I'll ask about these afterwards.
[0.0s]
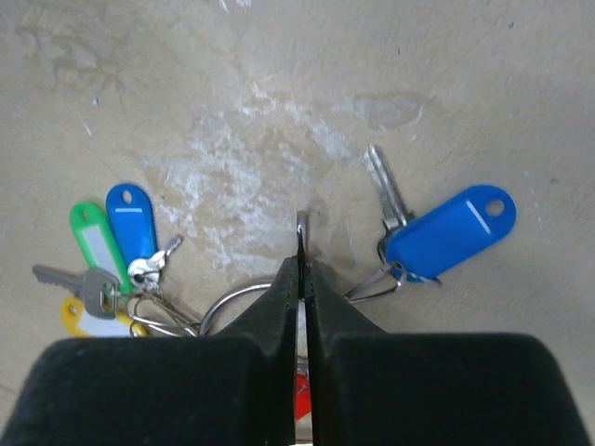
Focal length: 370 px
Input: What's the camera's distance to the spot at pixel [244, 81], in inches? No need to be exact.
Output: 5
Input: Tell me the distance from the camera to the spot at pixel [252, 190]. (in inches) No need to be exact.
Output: 6
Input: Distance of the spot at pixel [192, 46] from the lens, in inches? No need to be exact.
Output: 5
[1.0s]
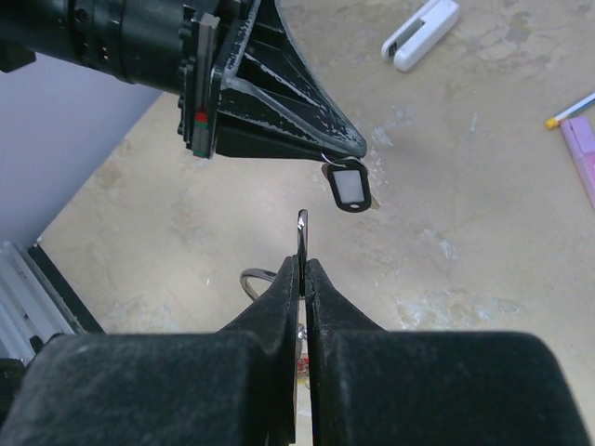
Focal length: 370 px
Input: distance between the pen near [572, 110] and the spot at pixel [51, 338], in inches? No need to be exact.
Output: 27
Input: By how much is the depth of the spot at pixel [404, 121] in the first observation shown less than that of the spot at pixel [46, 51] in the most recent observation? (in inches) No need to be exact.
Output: 2
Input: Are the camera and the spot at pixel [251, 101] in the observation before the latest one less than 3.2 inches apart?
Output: No
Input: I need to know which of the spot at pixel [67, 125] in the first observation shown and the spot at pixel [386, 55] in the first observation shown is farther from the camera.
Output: spot at pixel [67, 125] in the first observation shown
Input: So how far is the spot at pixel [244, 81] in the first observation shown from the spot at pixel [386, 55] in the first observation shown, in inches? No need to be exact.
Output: 2
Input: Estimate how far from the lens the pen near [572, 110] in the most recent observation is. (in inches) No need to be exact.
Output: 15
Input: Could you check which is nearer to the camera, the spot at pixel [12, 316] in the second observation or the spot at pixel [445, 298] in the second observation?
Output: spot at pixel [445, 298] in the second observation
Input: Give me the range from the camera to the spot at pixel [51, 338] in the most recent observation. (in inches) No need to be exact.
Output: 19
